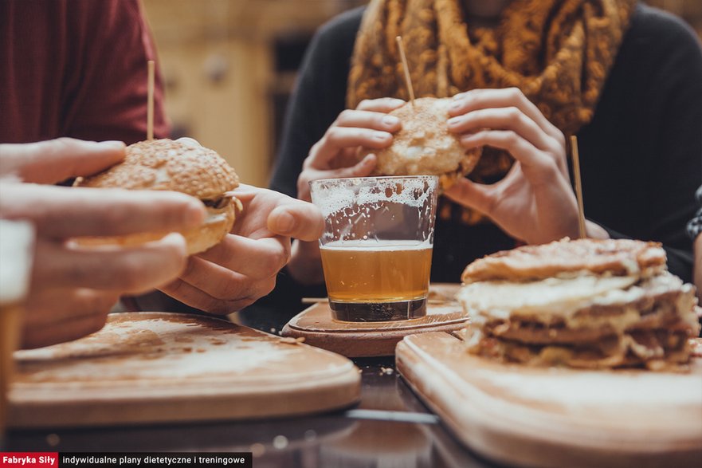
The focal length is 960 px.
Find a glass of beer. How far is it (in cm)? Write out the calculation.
Location: (377, 244)
Endpoints: (377, 177), (377, 320)
Size in pixels = 320 - 177 = 143 px
Physical size: about 9.5 cm
Depth = focal length * physical size / size in pixels = 960 * 9.5 / 143 = 63.8 cm
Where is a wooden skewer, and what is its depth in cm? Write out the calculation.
Location: (578, 186)
Endpoints: (573, 135), (583, 238)
Size in pixels = sqrt((583 - 573)^2 + (238 - 135)^2) = 103 px
Physical size: about 6.6 cm
Depth = focal length * physical size / size in pixels = 960 * 6.6 / 103 = 61.5 cm
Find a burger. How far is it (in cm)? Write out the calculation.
Location: (580, 306)
Endpoints: (458, 299), (695, 313)
Size in pixels = sqrt((695 - 458)^2 + (313 - 299)^2) = 237 px
Physical size: about 12.3 cm
Depth = focal length * physical size / size in pixels = 960 * 12.3 / 237 = 49.8 cm
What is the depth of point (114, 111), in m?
0.79
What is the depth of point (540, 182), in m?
0.70
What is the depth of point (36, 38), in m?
0.74
